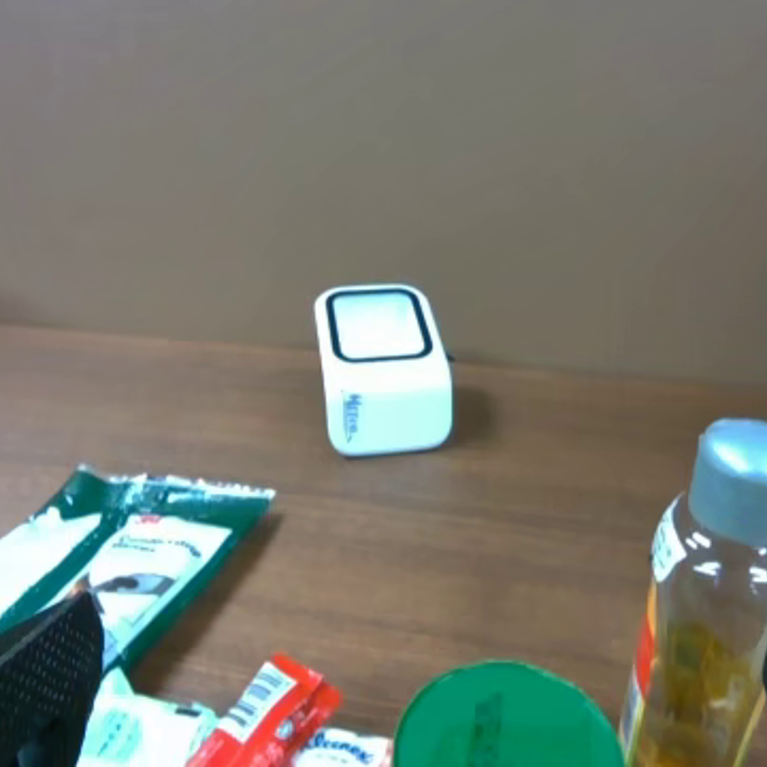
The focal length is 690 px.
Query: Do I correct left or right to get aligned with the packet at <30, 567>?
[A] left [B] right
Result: A
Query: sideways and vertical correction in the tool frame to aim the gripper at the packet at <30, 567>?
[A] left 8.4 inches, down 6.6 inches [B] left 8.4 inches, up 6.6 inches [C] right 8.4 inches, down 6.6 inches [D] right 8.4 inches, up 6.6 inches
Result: A
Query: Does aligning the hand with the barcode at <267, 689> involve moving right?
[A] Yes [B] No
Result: B
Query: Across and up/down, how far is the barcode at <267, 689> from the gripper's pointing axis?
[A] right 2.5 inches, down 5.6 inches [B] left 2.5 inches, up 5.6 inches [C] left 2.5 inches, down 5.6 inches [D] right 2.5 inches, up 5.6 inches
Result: C
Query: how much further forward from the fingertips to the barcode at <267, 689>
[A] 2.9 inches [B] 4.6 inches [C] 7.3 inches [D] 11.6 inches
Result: B
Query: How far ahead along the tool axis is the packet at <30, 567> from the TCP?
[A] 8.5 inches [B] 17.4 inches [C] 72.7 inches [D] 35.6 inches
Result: A
